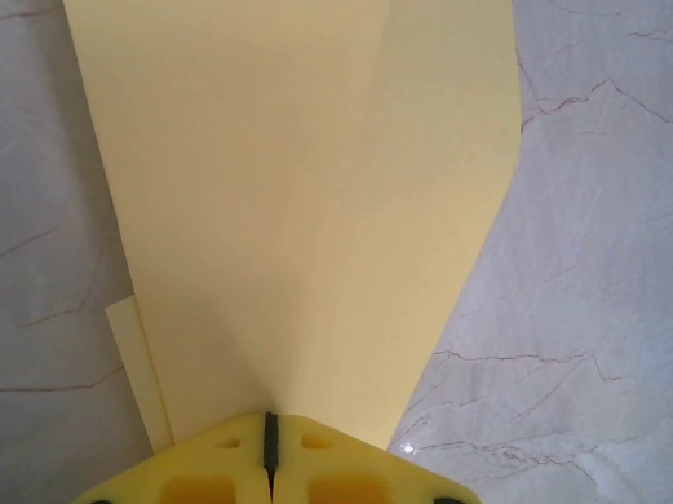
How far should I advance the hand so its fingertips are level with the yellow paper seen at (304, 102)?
22 mm along the approach axis.
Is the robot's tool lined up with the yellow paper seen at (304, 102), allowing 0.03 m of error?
no
